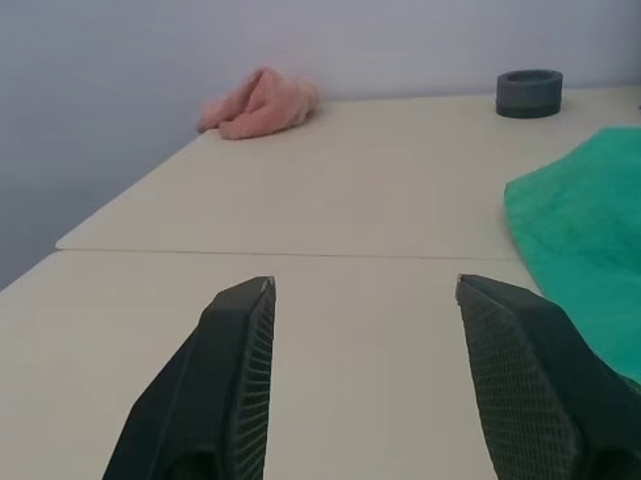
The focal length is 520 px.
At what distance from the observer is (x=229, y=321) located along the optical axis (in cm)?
7.7

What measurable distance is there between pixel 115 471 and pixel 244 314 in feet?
0.088

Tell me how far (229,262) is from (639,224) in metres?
0.232

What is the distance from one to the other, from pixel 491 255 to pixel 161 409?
0.850ft

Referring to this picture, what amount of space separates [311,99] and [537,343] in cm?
56.3

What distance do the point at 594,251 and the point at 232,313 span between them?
244 millimetres

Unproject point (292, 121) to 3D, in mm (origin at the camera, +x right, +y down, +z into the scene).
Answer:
(-31, -136, 595)

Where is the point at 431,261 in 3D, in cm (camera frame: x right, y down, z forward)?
(6.4, 1.2, 29.8)

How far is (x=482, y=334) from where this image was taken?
8.8cm

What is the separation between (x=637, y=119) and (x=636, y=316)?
33.9 cm

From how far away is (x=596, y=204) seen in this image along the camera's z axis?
0.270 metres

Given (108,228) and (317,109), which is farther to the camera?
(317,109)

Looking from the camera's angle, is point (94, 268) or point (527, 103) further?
point (527, 103)

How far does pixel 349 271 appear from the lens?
30.0cm

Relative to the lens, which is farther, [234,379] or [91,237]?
[91,237]

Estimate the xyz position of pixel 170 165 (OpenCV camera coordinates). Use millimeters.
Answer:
(-158, -80, 547)

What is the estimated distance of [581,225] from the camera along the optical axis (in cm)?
27.3

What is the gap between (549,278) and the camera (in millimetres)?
266

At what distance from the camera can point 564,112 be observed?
52.1 centimetres

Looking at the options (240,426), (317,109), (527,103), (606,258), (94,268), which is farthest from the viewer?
(317,109)

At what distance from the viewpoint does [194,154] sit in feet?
1.867

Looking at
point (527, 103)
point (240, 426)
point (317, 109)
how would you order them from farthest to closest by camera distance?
point (317, 109), point (527, 103), point (240, 426)

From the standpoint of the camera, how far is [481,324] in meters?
0.089
